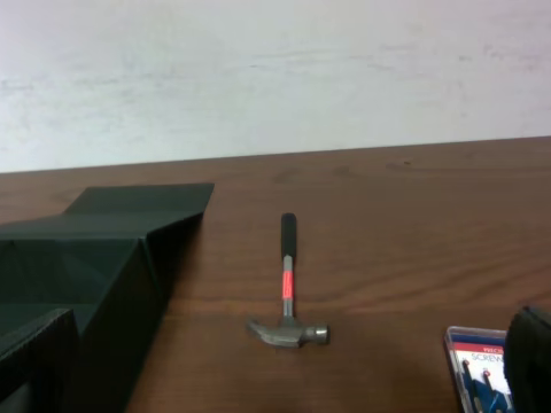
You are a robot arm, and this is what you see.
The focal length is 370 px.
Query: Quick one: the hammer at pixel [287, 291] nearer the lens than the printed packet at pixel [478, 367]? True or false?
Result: False.
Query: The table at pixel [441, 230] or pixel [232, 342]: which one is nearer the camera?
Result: pixel [232, 342]
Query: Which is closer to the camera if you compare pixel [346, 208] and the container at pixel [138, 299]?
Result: container at pixel [138, 299]
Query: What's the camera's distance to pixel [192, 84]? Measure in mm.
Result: 556
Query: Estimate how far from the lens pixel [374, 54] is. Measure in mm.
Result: 540
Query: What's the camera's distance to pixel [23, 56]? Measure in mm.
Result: 532
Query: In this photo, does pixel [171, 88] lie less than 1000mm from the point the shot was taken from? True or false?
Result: True.
